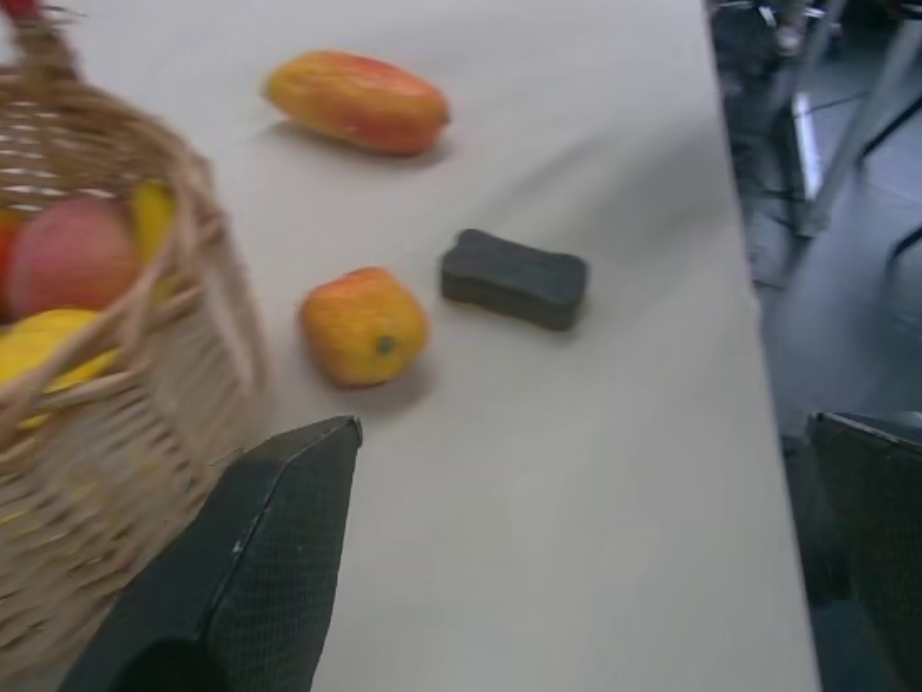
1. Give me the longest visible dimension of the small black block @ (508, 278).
Roughly 0.069 m
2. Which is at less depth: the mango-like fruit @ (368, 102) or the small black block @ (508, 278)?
The small black block
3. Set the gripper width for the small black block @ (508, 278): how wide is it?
Roughly 0.035 m
